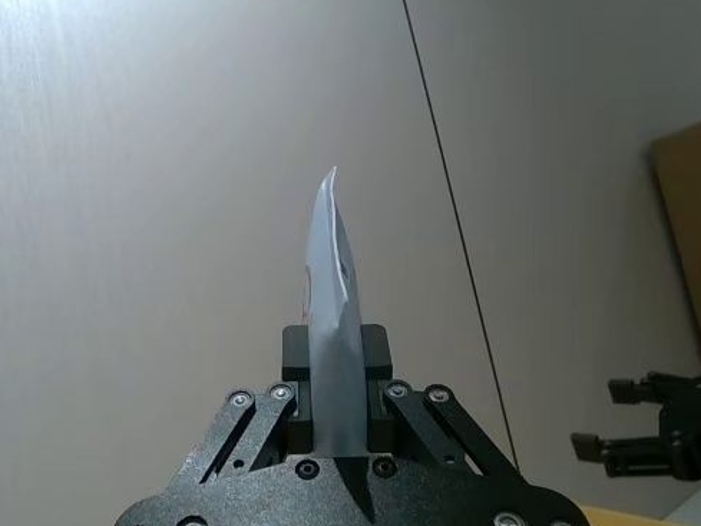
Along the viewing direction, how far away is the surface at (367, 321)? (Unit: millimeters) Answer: Depth: 556 millimeters.
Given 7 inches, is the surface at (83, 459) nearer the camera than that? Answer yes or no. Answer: No.
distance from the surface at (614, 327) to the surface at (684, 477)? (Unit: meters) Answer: Best guess: 0.451 meters.
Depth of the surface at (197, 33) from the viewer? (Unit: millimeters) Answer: Somewhere near 497 millimeters.
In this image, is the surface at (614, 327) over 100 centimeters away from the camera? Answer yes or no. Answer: No.
